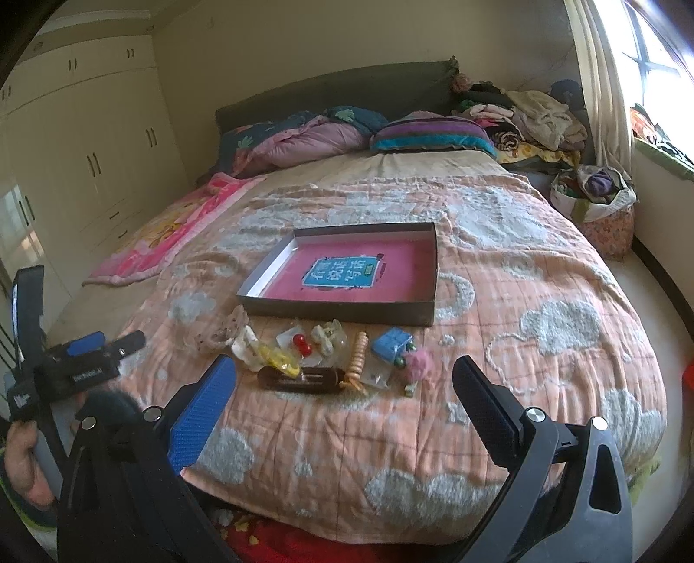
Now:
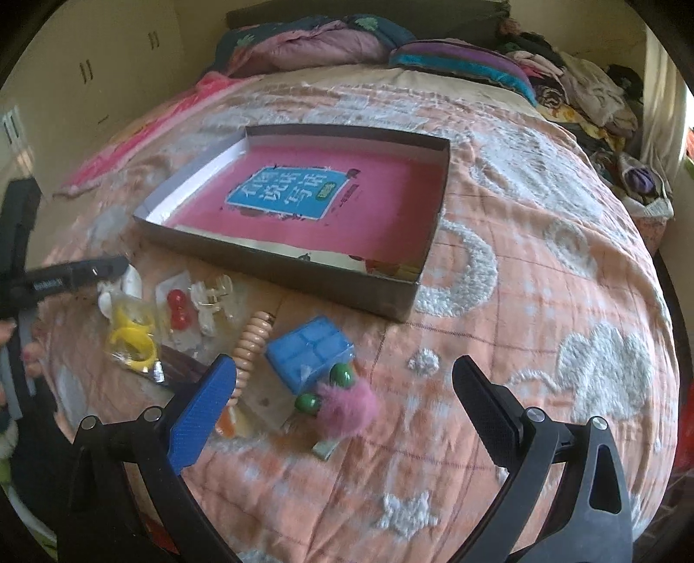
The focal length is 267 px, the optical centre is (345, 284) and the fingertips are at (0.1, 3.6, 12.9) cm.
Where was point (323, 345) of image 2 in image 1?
[399, 337]
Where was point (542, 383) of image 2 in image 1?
[513, 337]
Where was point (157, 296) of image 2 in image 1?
[279, 342]
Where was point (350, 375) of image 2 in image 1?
[415, 347]
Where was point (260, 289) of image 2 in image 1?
[350, 326]
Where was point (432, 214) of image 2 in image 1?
[432, 271]
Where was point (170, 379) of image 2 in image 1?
[314, 380]
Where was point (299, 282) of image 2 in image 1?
[372, 317]
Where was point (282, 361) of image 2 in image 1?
[383, 347]
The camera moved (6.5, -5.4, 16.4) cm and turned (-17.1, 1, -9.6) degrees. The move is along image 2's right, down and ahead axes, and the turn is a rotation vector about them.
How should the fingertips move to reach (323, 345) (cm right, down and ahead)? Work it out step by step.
In image 1: (399, 337)
Lens distortion: small
Corrected for the turn = (399, 337) rotated by (17.1, -1, 9.6) degrees = (390, 265)
Shift in y = 265 - 345 = -80 px
Pixels from centre = 265 - 284 = -19 px
Depth = (focal length · move down - pixels from centre · move ahead) / shift = (267 · (-5.4) - (-19) · 16.4) / (-80) = (-1441.8 - (-311.6)) / (-80) = -1130.2 / (-80) = 14.1 cm
Right of the camera = (x - centre x) · depth / focal length = (323 - 345) · 14.1 / 267 = -1.2 cm
Down from the camera = (y - centre y) · depth / focal length = (345 - 284) · 14.1 / 267 = 3.2 cm
From the fingertips = (right, down, depth) - fingertips = (-1.2, 3.2, 14.1) - (0.1, 3.6, 12.9) = (-1.3, -0.4, 1.2) cm
Between the fingers? maybe
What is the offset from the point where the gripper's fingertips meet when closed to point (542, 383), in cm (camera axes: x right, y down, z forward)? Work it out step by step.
In image 1: (513, 337)
Lens distortion: large, but it has little effect on this depth
Corrected for the turn = (513, 337) rotated by (17.1, -1, 9.6) degrees = (498, 283)
Shift in y = 283 - 383 = -100 px
Pixels from centre = 283 - 284 = -1 px
Depth = (focal length · move down - pixels from centre · move ahead) / shift = (267 · (-5.4) - (-1) · 16.4) / (-100) = (-1441.8 - (-16.4)) / (-100) = -1425.4 / (-100) = 14.3 cm
Right of the camera ≈ 14.2 cm
Down from the camera ≈ 7.2 cm
From the fingertips = (right, down, depth) - fingertips = (14.2, 7.2, 14.3) - (0.1, 3.6, 12.9) = (14.1, 3.6, 1.4) cm
Between the fingers? no
